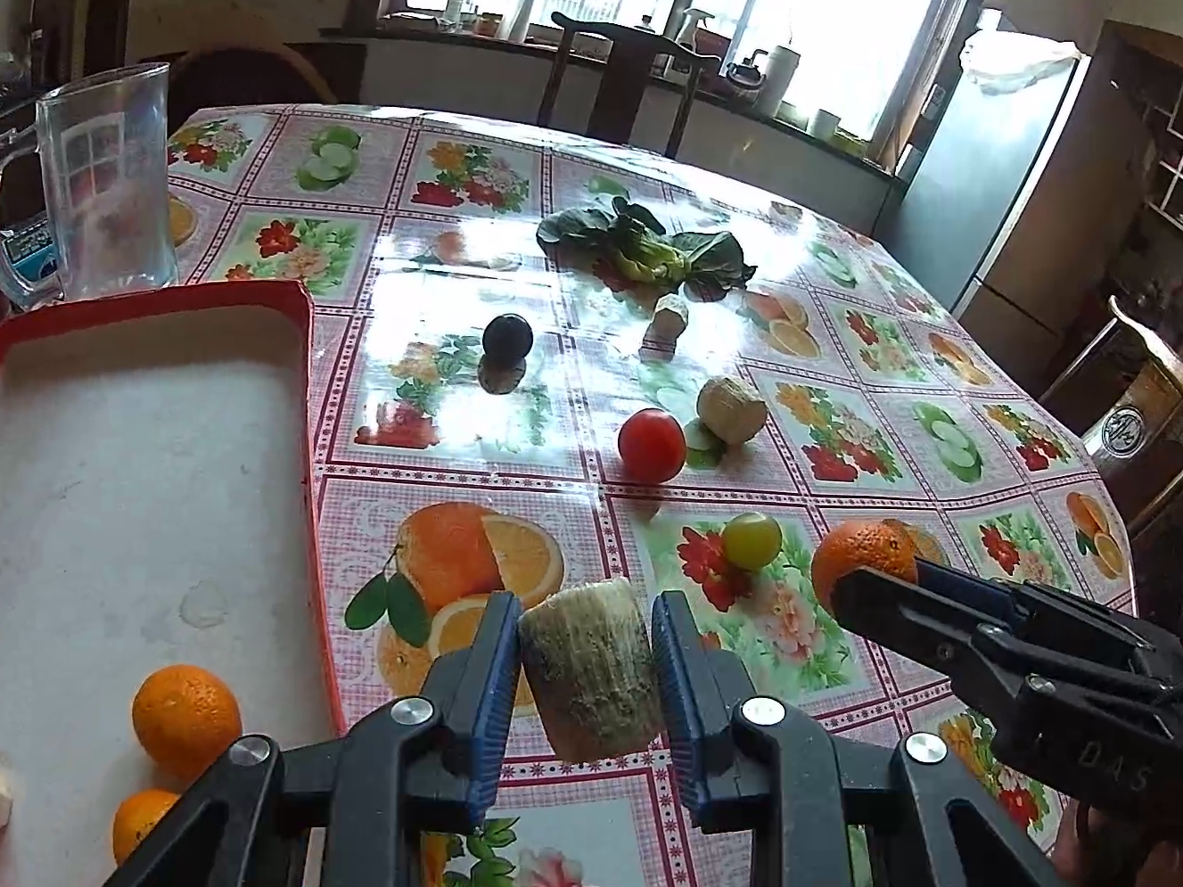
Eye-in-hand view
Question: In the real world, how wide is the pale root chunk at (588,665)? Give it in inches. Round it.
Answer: 1

